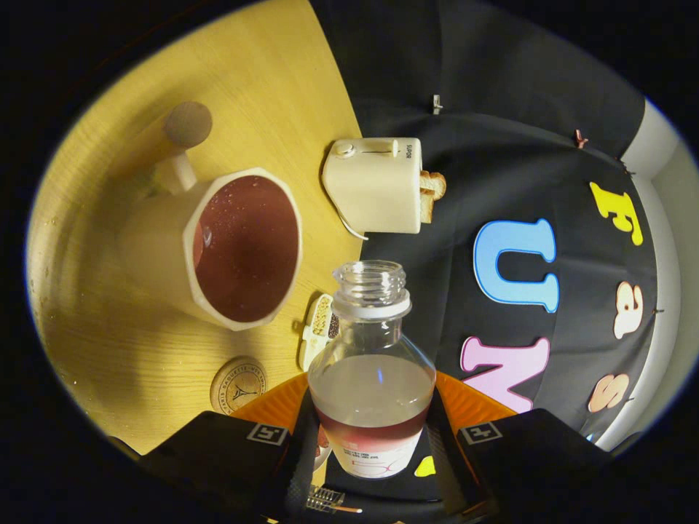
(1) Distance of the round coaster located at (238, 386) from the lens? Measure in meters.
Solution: About 0.197m.
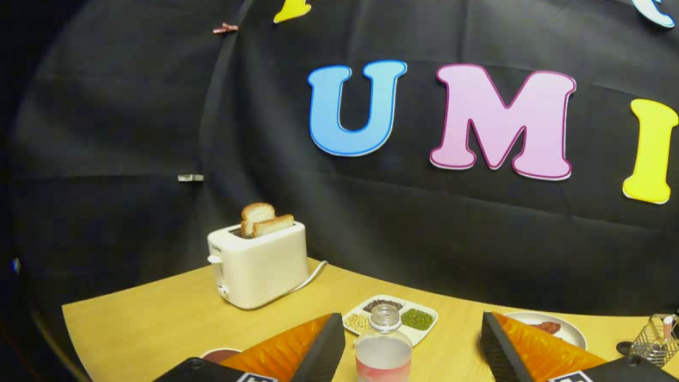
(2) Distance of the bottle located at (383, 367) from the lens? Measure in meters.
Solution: About 0.210m.
